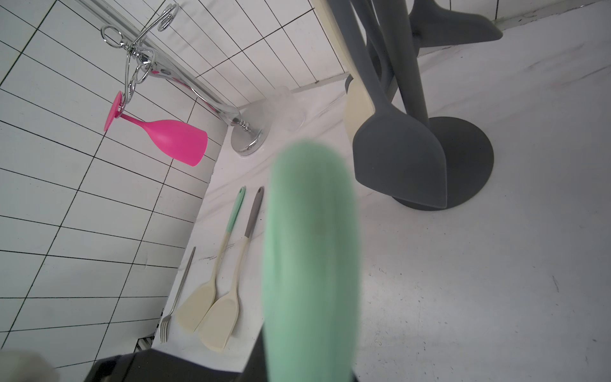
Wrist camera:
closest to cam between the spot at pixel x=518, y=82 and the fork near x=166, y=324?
the spot at pixel x=518, y=82

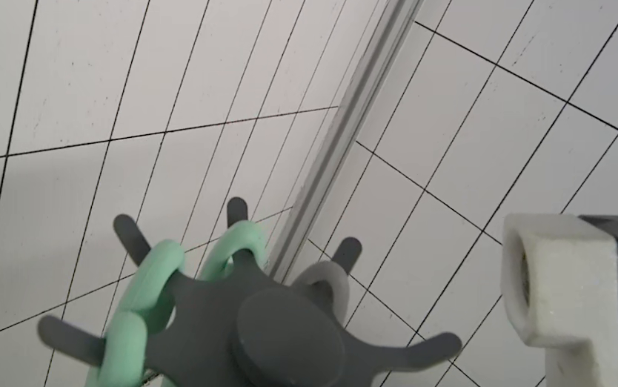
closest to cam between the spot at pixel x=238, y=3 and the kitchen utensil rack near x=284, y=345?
the kitchen utensil rack near x=284, y=345

